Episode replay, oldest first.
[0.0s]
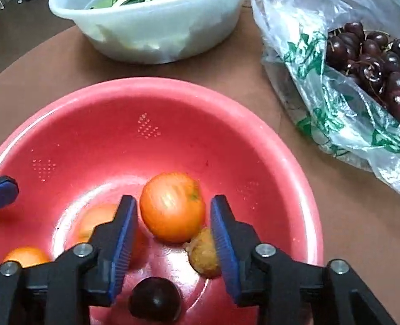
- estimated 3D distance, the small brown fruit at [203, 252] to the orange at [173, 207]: 2.9 cm
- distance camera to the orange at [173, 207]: 12.8 cm
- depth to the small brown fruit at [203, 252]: 12.9 cm
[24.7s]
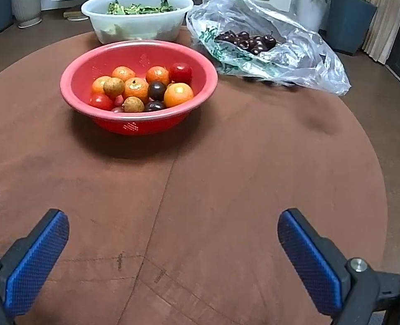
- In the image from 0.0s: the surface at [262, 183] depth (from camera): 12.4 cm
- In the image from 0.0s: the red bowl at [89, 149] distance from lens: 16.2 cm
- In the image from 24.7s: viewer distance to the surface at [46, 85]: 34.8 cm
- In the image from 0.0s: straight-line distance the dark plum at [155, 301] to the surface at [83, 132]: 11.3 cm
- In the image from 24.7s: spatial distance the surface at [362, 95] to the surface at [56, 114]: 173.9 cm
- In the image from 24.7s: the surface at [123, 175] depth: 25.4 cm
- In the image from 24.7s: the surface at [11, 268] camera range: 6.3 cm
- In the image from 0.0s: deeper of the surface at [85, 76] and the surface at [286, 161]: the surface at [85, 76]
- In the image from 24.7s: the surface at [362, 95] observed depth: 141.2 cm
